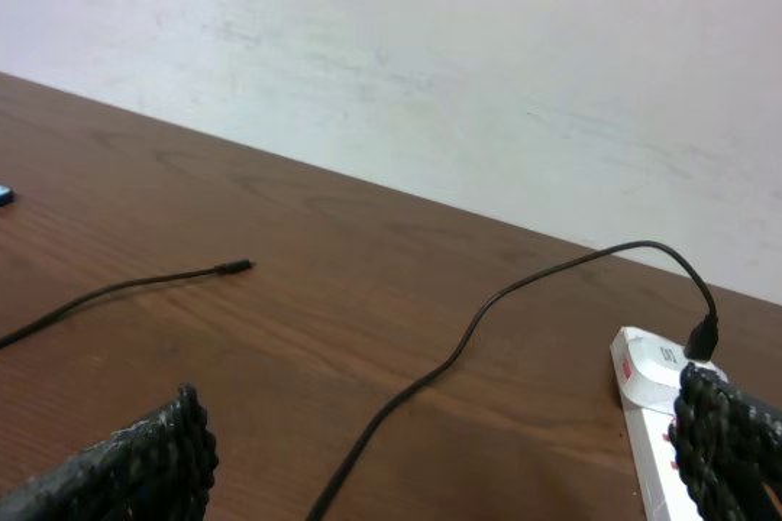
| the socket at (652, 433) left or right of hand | right |
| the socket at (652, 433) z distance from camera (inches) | 12.2 |
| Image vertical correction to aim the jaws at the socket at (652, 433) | down |
